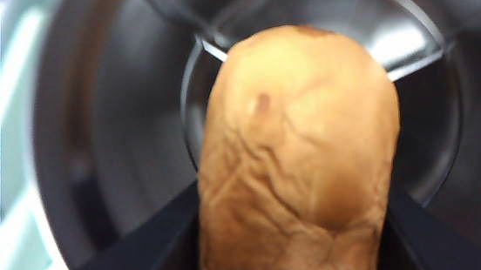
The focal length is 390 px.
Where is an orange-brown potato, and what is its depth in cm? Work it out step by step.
Pixel: (302, 122)
Opposite edges: (202, 151), (390, 177)
Span in pixels = √((390 − 202)² + (177 − 151)²) = 190 px
Actual span ≈ 4.1 cm
Depth = focal length × actual span ÷ span in pixels = 390 × 4.1 ÷ 190 = 8.4 cm
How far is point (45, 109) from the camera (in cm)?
12.9
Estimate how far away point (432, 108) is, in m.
0.185
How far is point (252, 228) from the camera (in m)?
0.076
